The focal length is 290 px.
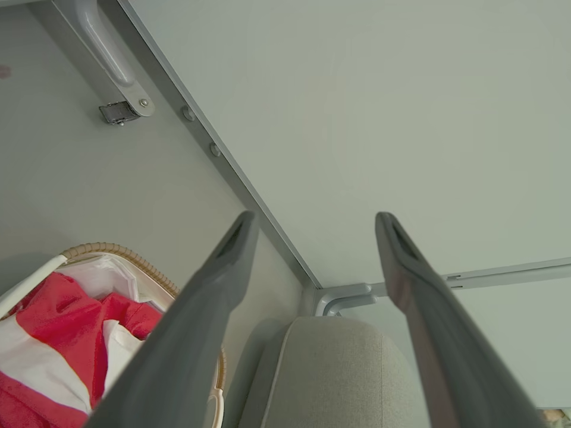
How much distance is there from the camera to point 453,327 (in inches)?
2.43

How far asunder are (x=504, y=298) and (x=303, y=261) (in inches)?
23.39

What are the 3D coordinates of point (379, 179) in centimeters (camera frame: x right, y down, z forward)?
(21.0, -7.8, 63.1)

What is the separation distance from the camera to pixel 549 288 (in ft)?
2.36

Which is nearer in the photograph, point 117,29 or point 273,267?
point 117,29

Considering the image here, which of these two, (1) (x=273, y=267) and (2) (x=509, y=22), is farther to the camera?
(1) (x=273, y=267)

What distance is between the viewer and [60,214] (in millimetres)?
444

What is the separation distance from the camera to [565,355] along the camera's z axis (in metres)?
0.89

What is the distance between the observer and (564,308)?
2.465 ft

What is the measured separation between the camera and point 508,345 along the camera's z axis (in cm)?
91.8

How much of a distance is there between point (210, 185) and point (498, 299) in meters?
0.87

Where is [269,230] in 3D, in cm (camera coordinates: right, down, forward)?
(-4.6, 5.0, 88.2)

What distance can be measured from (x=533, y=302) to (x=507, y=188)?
440 millimetres

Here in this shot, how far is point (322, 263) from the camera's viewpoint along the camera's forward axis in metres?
0.88

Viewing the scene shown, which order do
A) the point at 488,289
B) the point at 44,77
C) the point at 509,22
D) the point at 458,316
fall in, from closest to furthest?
1. the point at 458,316
2. the point at 509,22
3. the point at 44,77
4. the point at 488,289

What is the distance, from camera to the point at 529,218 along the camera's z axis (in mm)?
602

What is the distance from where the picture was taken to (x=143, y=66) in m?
0.62

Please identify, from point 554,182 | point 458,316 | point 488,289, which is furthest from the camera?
point 488,289

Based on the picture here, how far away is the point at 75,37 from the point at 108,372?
542 millimetres

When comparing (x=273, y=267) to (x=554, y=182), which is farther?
(x=273, y=267)

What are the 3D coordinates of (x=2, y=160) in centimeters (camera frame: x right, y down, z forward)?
(-37.9, -7.1, 39.5)

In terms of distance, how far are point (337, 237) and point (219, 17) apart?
563 mm

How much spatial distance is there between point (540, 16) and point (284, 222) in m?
0.65
